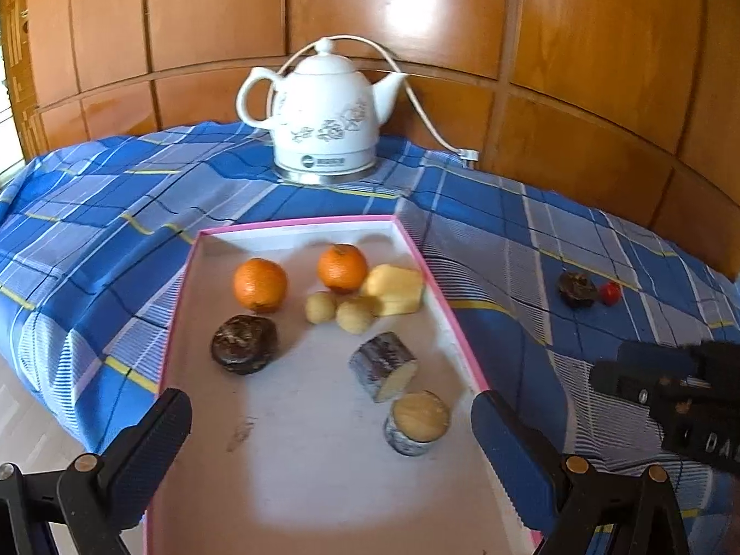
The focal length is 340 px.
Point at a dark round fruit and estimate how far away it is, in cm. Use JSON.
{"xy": [245, 344], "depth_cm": 20.5}
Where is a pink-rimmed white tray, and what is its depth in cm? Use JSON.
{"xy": [315, 476], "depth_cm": 16.7}
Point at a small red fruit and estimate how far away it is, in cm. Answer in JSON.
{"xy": [610, 292], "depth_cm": 27.5}
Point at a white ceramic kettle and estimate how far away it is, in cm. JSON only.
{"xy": [320, 119], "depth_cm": 37.9}
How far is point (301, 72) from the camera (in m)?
0.372
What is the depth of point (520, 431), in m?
0.079
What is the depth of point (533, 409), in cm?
19.0
